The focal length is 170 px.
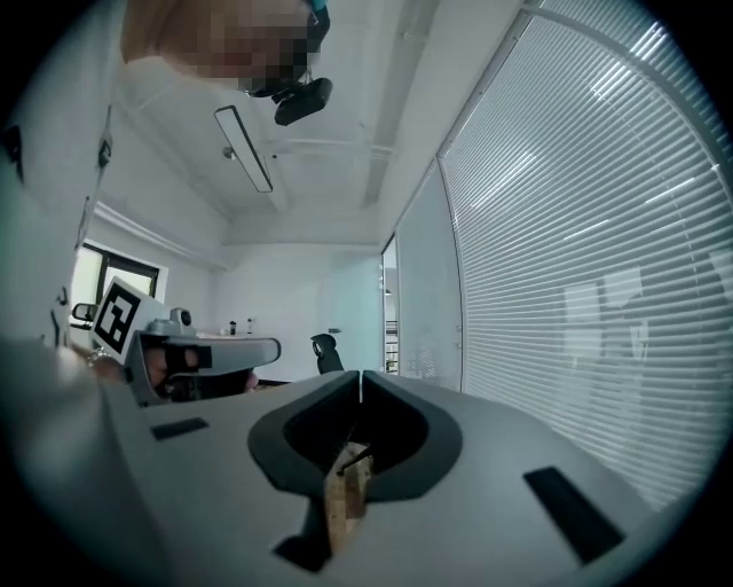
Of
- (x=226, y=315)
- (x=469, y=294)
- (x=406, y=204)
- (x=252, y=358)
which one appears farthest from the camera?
(x=226, y=315)

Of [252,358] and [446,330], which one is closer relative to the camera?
[252,358]

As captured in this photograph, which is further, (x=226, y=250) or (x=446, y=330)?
(x=226, y=250)

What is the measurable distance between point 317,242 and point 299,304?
115.4 centimetres

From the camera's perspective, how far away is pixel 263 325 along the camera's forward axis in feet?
8.619

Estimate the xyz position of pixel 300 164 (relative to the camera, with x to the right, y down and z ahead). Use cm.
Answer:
(-101.7, -190.5, 219.6)

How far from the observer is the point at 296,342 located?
2.652 metres

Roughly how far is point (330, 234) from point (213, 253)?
7.327ft

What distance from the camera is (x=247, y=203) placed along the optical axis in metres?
2.730

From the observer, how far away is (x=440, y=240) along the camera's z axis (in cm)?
111.0

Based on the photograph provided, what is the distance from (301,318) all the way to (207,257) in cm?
193.0

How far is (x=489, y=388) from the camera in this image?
0.621 m

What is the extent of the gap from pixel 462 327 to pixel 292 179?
3.138 metres

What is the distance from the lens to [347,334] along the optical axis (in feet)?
9.075

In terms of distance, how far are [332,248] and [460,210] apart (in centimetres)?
244.0

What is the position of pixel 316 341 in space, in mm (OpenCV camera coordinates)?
(-368, 378, 1195)

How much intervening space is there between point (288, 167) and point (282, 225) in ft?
3.595

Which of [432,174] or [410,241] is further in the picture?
[410,241]

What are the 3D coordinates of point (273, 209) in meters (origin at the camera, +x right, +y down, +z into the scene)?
(-1.883, -1.602, 3.016)

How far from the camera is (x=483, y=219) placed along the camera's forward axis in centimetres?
69.9

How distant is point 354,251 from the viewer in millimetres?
3030

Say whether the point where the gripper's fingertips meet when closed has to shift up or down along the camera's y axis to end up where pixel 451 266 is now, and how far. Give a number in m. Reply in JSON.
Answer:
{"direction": "up", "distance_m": 0.191}

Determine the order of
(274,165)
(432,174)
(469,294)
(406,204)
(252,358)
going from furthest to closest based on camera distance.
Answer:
1. (274,165)
2. (406,204)
3. (432,174)
4. (469,294)
5. (252,358)

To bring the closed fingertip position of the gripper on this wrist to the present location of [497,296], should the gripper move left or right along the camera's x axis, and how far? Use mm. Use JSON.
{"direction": "right", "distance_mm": 569}

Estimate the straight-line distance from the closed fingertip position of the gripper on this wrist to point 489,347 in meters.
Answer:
0.819

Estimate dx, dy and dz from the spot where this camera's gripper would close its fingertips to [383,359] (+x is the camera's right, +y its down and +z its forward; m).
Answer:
(0.274, 1.128, 2.655)

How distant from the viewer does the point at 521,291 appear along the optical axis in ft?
1.688
